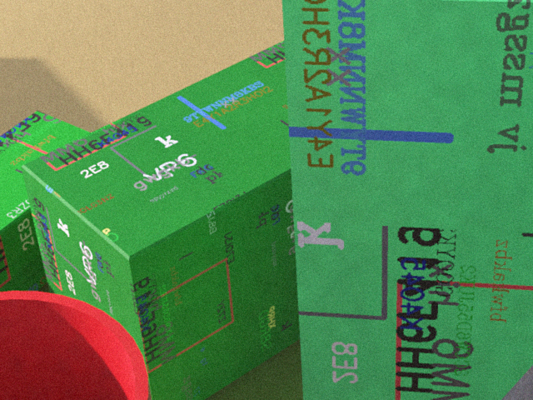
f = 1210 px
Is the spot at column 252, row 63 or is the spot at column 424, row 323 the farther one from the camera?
The spot at column 252, row 63 is more distant.
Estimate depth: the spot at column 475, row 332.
0.265 m or so.
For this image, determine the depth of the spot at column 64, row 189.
Roughly 0.387 m from the viewpoint.
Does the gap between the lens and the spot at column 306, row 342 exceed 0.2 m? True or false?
true
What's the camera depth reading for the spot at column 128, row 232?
I'd estimate 0.369 m.
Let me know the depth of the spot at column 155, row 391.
About 0.397 m.
